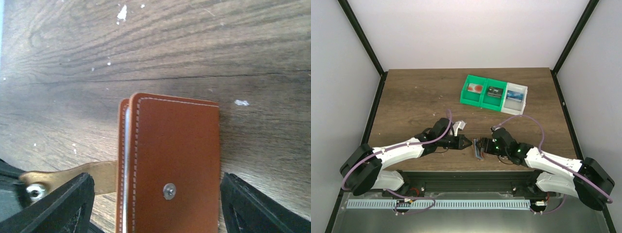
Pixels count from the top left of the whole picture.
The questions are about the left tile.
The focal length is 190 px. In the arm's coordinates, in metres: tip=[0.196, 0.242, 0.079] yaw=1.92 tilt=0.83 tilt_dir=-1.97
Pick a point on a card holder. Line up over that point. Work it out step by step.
Card holder: pixel (175, 150)
Going straight down, the gripper lands at: (178, 177)
Error right in the image ≈ -0.002 m
Error up in the image ≈ 0.016 m
Image right, in the arm's axes = (cos(yaw), sin(yaw)) = (cos(1.92), sin(1.92)) = (-0.342, 0.940)
Image up, in the arm's axes = (-sin(yaw), cos(yaw)) = (-0.940, -0.342)
Move = error right · image right + error up · image up = -0.002 · (-0.342, 0.940) + 0.016 · (-0.940, -0.342) = (-0.014, -0.007) m
New position = tip + move = (0.196, 0.242) + (-0.014, -0.007) = (0.182, 0.235) m
Length of the move = √((-0.014)² + (-0.007)²) = 0.016 m
Lined up before the move (within 0.02 m)? 0.016 < 0.02, so yes
